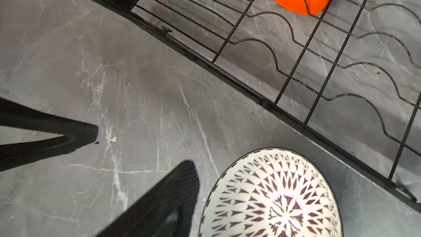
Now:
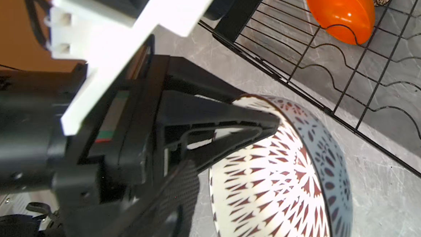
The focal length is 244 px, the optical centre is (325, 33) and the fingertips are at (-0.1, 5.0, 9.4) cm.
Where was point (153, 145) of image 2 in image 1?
out of view
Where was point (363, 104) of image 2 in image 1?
[315, 91]
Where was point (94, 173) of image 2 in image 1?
out of view
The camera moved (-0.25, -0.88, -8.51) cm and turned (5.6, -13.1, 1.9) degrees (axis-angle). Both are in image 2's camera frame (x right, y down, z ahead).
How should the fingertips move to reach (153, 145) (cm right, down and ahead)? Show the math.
In image 1: out of view, so can't triangulate
Estimated depth ≈ 12.5 cm
Right of the camera ≈ -8.8 cm
Down from the camera ≈ 5.4 cm
From the fingertips = (right, down, depth) - fingertips = (-8.8, 5.4, 12.5) - (-0.1, 5.0, 9.4) = (-8.7, 0.4, 3.1) cm
Is that point where the fingertips would close? no
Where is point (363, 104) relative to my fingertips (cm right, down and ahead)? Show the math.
In image 1: (315, 91)
Lens distortion: small, but non-square pixels can throw off triangulation
Estimated depth ≈ 33.6 cm
Right of the camera ≈ 5.3 cm
Down from the camera ≈ 9.1 cm
From the fingertips = (right, down, depth) - fingertips = (5.3, 9.1, 33.6) - (-0.1, 5.0, 9.4) = (5.4, 4.1, 24.2) cm
Is that point where the fingertips would close? no
